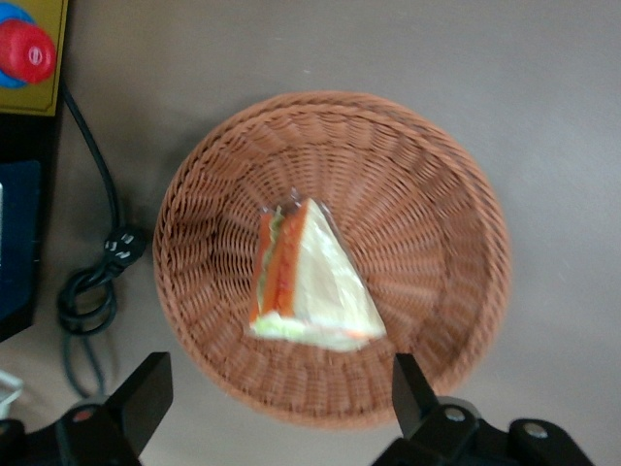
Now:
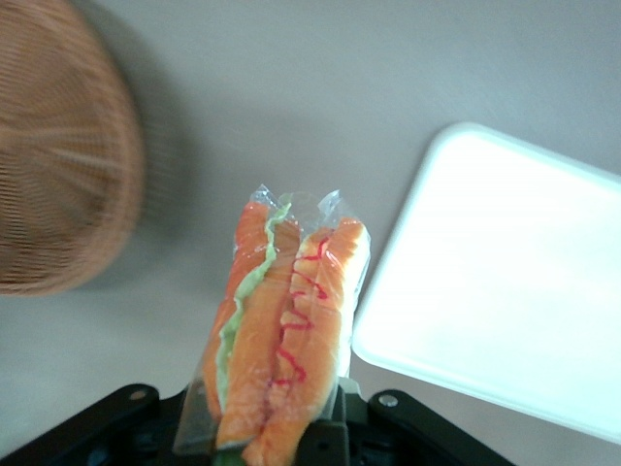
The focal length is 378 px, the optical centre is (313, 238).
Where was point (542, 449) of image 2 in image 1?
out of view
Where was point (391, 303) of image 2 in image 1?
out of view
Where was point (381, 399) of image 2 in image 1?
on the gripper
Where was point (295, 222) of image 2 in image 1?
moved
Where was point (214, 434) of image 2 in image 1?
on the gripper
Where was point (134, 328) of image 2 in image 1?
hidden
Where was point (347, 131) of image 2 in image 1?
out of view
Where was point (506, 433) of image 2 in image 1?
out of view
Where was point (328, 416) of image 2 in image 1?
on the gripper
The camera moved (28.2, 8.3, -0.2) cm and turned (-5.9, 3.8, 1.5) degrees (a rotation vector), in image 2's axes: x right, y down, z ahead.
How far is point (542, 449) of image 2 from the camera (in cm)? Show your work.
Same point in image 1: out of view, so can't triangulate
Depth ~ 45.6 cm
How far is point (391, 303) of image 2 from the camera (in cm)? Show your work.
Same point in image 1: out of view, so can't triangulate
Depth ~ 39.3 cm
